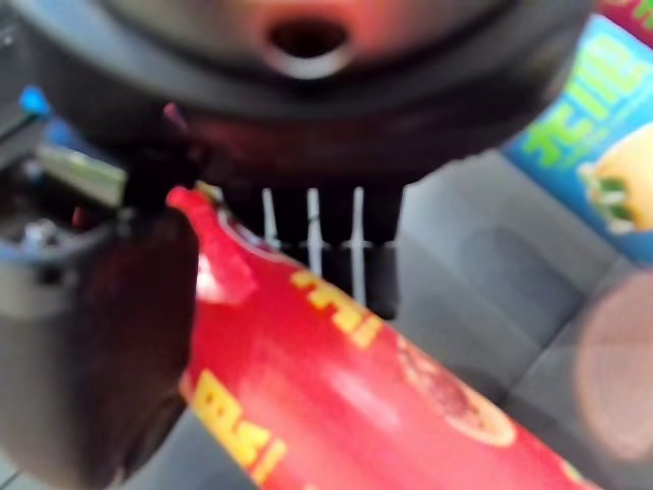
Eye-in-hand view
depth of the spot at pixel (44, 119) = 11 inches.
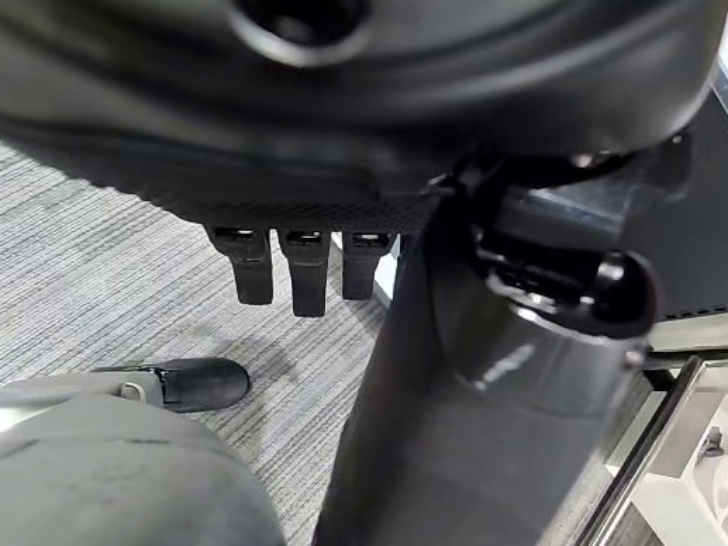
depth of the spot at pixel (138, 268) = 24 inches.
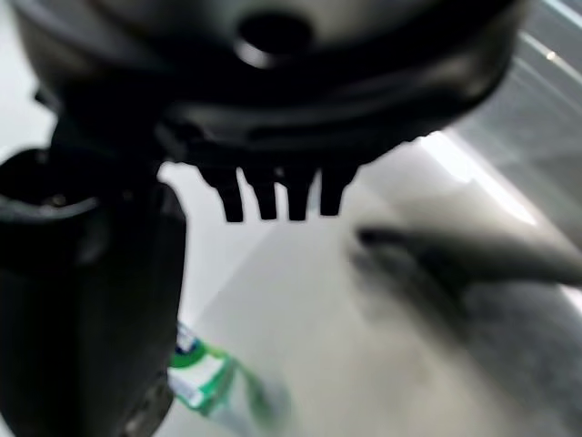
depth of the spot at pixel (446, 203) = 6 inches.
